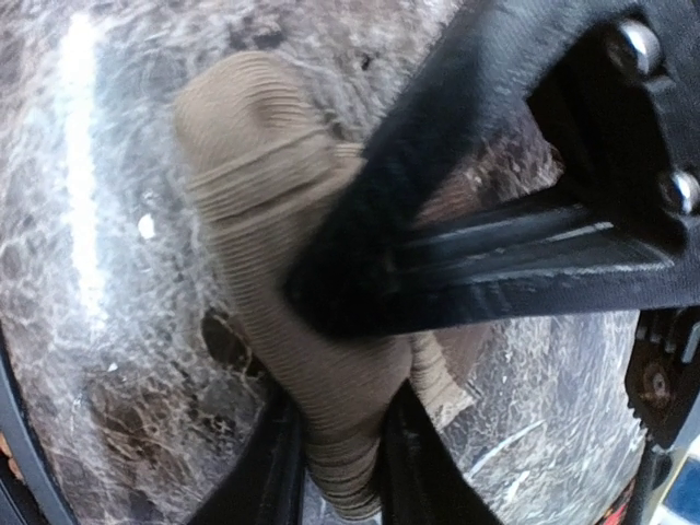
Is the gap between the camera and the point at (232, 144) smaller than 10 cm? True or false?
True.
Tell me how far into the scene the point at (488, 55) sits, measured from the camera.
~3.6 cm.
Compute the depth of the point at (626, 318) in camera coordinates.
~16.4 cm.
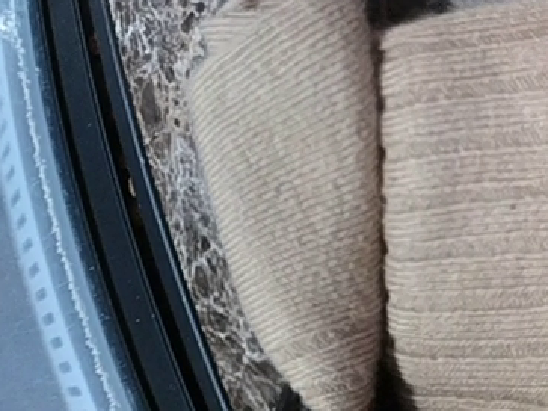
Is the gap between the camera and the point at (491, 325) smaller than 15 cm? True or false?
True.
Tell me how far into the scene the point at (58, 301) sits, measured from the camera.
~19.1 cm.
Compute the depth of the point at (113, 318) in camera coordinates.
~16.6 cm.
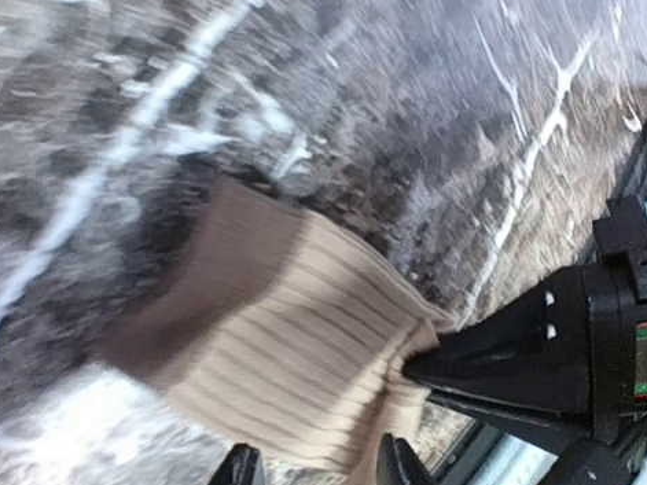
Is the gap between the camera and the point at (423, 477) smaller than 3 cm? True or false?
False.
Tell me how far into the scene the point at (133, 111) sits, measured from the camera.
~12.0 cm.
Compute the depth of the point at (138, 51) in camera coordinates.
~11.8 cm.
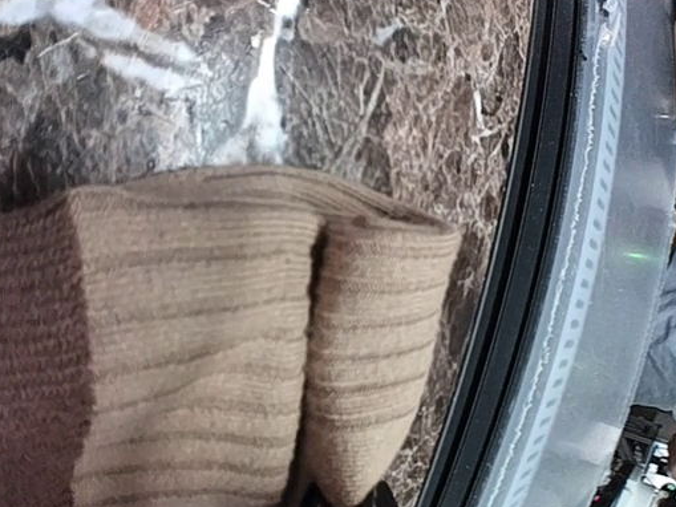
Is the gap between the camera and the point at (314, 283) smaller than 3.2 cm? True or false?
False.
Tell me how far into the scene the point at (88, 89) sits, measured from the camera.
~5.8 cm.
Compute the depth of the point at (190, 4) in camera coordinates.
~6.6 cm.
